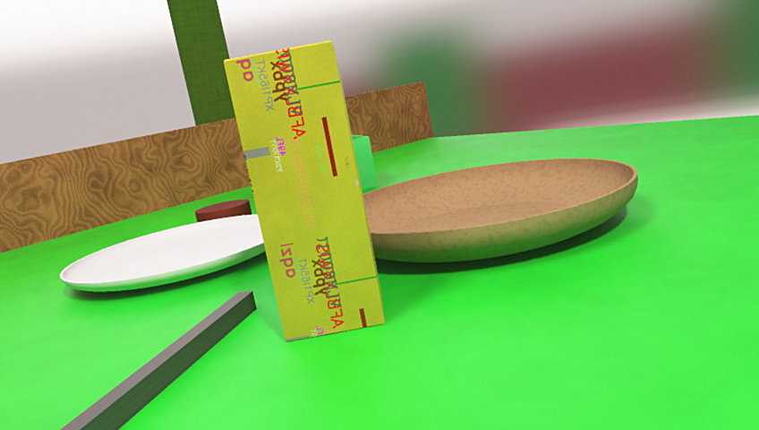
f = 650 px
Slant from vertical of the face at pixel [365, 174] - 0°
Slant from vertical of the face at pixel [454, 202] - 66°
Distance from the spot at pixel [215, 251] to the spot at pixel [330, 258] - 0.283 metres
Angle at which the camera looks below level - 11°
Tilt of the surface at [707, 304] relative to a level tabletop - 0°
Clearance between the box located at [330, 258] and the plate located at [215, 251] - 0.116 metres
